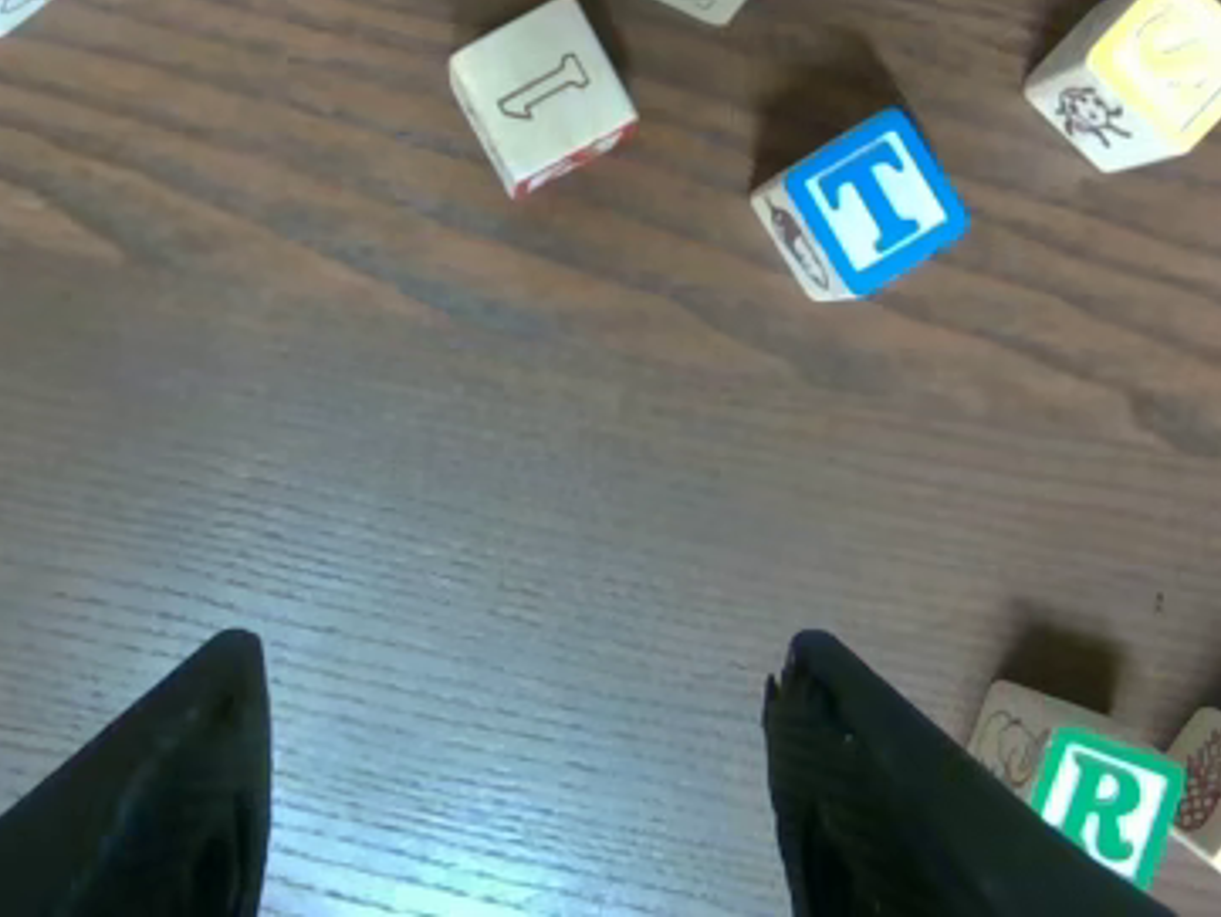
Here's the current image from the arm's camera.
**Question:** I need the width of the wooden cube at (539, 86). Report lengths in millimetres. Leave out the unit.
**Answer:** 30

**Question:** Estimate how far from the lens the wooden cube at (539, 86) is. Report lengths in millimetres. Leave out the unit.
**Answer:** 226

